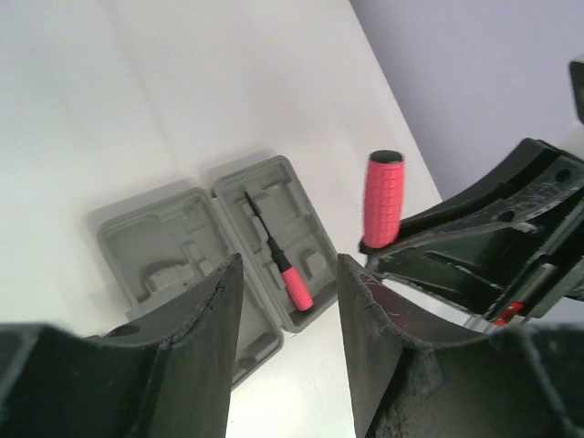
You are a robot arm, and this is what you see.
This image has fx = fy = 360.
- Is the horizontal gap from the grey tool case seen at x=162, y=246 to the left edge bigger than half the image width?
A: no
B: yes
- A
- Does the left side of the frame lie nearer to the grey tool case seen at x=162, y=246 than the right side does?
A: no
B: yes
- B
